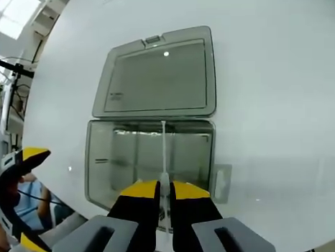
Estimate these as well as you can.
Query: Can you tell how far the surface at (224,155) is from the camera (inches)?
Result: Approx. 6.4 in.
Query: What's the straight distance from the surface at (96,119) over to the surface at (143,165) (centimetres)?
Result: Approx. 8.7 cm.
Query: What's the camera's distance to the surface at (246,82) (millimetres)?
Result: Approx. 160 mm.
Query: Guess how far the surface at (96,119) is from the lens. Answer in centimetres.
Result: Approx. 18.8 cm.
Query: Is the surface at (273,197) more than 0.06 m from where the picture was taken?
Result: Yes.
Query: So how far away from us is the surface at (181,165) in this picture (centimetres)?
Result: Approx. 17.8 cm.
